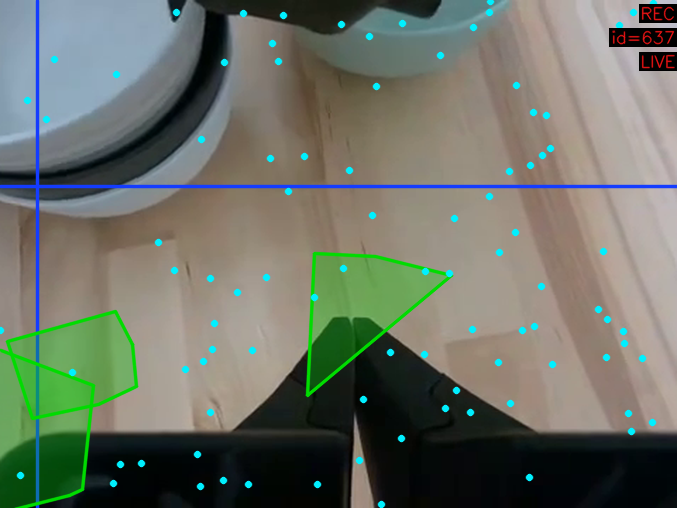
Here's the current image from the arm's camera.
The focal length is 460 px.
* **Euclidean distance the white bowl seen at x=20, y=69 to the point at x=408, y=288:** 227 millimetres
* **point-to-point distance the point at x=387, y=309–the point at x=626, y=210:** 152 millimetres
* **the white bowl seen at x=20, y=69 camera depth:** 216 millimetres
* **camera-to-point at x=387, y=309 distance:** 249 millimetres
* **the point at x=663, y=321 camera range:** 254 millimetres
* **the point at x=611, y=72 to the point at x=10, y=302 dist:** 386 millimetres
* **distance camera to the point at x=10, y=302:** 244 millimetres
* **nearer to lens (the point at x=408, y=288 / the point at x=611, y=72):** the point at x=408, y=288
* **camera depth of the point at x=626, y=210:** 271 millimetres
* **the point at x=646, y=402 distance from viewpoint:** 242 millimetres
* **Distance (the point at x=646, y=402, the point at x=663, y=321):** 45 millimetres
